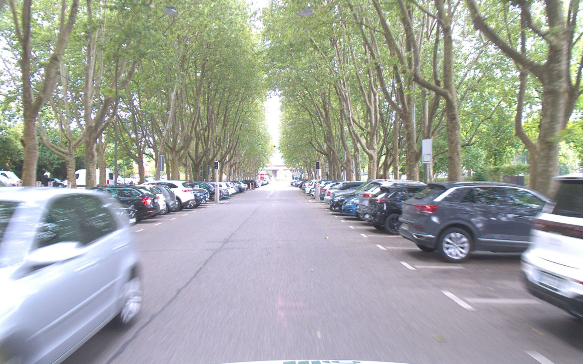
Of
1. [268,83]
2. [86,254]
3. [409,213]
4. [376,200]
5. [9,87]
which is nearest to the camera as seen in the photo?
[86,254]

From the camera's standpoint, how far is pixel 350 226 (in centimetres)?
1661

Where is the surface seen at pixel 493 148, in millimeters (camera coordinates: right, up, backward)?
(18882, 2776, -46864)

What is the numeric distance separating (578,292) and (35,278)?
4512 millimetres

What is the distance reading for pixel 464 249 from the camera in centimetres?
940

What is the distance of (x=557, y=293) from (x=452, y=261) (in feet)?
15.5

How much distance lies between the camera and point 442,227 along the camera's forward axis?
938 cm

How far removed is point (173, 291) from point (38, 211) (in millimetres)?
2088

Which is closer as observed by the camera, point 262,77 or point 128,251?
point 128,251

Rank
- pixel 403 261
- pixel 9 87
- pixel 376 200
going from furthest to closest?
pixel 9 87 > pixel 376 200 > pixel 403 261

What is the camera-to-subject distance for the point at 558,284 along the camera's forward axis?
4.75 meters

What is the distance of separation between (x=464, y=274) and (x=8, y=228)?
6.68 meters

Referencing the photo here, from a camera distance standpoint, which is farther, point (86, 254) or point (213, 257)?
point (213, 257)

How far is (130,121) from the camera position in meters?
67.4

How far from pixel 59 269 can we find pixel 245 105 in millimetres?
74085

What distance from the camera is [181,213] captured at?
80.3ft

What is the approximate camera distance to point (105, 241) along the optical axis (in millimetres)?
3940

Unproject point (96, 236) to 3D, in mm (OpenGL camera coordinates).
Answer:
(-1609, -437, -3937)

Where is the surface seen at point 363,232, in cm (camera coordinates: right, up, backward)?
(198, -151, -1444)

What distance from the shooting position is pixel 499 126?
54.5 metres

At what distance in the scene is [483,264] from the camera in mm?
9253

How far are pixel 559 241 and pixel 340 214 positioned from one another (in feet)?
57.1

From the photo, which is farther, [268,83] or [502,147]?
[268,83]
